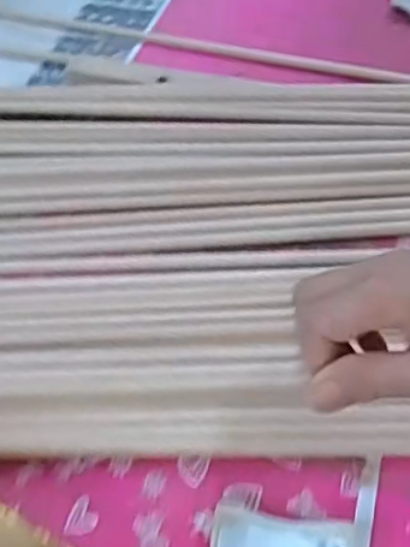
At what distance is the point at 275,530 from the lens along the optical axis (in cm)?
40.7

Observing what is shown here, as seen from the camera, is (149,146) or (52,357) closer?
(52,357)

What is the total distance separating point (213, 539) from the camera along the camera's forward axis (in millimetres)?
404

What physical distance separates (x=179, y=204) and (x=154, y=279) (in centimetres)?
7.2

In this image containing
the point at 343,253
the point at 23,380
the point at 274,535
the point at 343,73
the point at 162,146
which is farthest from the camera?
the point at 343,73

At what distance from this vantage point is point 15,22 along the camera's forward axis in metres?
0.74

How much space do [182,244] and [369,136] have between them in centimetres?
18.5

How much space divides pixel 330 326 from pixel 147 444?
0.497ft

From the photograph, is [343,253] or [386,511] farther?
[343,253]

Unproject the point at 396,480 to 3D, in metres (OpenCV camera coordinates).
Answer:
(0.108, 0.114, 0.424)

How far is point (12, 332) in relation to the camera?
486 mm

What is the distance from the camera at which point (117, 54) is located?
0.69 m

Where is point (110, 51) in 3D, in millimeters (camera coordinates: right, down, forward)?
(-99, -231, 699)

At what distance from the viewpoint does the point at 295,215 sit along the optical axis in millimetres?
544

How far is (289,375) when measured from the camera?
1.485ft

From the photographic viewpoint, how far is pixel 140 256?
20.76 inches

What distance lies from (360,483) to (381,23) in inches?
18.74

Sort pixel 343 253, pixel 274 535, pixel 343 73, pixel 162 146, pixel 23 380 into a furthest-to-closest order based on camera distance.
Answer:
pixel 343 73 → pixel 162 146 → pixel 343 253 → pixel 23 380 → pixel 274 535

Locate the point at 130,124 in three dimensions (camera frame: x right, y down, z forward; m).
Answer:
(-0.066, -0.131, 0.601)

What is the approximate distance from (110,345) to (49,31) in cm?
41.0

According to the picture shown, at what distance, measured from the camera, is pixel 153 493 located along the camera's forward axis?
43.3 cm

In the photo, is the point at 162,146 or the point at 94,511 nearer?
the point at 94,511

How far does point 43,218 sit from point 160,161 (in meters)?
0.10
